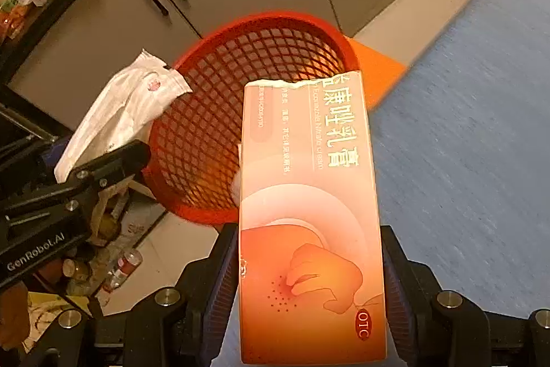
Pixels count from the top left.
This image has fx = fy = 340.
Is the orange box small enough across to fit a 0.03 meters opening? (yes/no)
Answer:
no
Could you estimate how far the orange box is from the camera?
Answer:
0.099 meters
